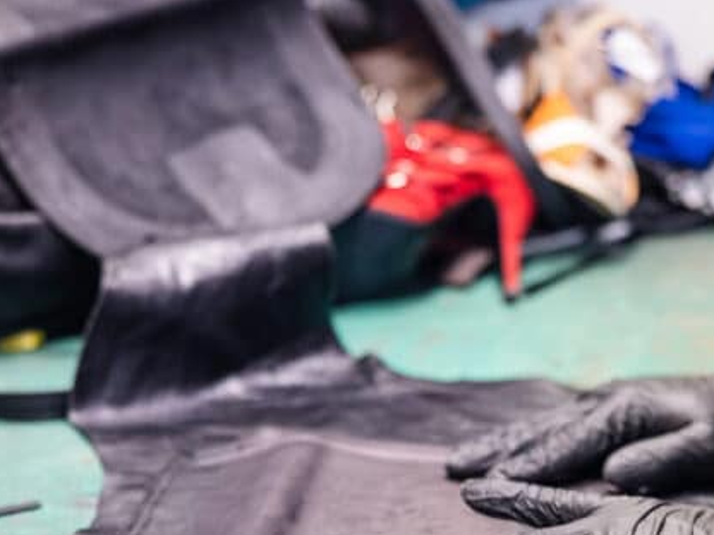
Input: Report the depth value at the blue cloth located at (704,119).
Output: Looks like 6.3 feet.
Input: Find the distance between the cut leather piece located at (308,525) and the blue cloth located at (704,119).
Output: It comes to 2.5 feet.
